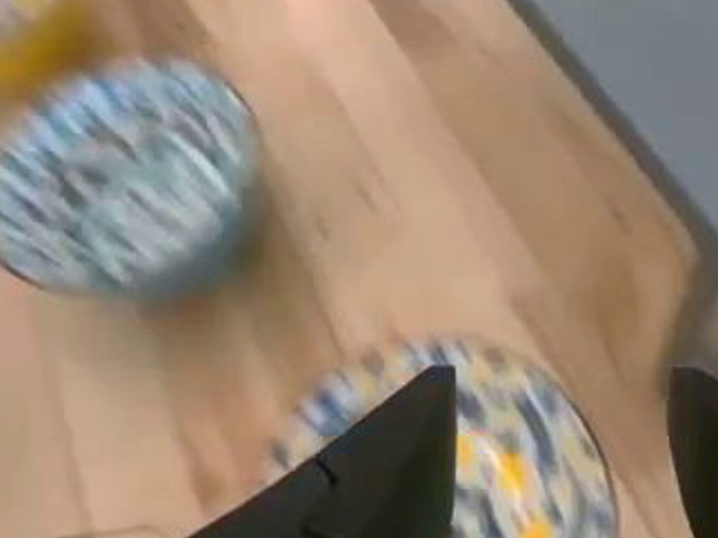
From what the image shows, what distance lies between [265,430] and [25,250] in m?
0.135

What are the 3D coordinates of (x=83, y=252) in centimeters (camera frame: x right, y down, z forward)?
(-12.7, -0.8, 36.9)

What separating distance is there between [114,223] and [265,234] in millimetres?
73

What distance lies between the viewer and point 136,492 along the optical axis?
12.57 inches

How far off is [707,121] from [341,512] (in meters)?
0.160

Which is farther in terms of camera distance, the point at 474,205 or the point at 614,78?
the point at 474,205

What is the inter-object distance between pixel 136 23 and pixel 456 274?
271 mm

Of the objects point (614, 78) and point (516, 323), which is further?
point (516, 323)

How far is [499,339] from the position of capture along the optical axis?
30.9 centimetres

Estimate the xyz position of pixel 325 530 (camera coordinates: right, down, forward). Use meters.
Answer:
(-0.002, 0.022, 0.062)

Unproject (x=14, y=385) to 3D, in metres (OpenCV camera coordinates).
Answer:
(-0.153, 0.053, 0.360)

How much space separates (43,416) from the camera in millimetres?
348

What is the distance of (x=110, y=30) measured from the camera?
1.541ft

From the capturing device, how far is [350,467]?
7.4cm

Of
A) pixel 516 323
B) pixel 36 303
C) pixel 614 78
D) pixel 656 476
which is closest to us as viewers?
pixel 614 78

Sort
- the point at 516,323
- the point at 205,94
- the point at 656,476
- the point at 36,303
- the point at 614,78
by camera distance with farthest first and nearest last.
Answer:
the point at 36,303 > the point at 205,94 > the point at 516,323 > the point at 656,476 > the point at 614,78

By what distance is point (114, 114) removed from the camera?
0.368 metres

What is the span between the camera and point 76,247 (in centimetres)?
37.0

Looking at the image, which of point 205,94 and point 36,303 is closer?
point 205,94

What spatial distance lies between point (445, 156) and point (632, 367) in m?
0.143

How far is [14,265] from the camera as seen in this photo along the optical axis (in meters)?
0.337

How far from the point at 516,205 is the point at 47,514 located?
0.793ft

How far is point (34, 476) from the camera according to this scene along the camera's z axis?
335 millimetres
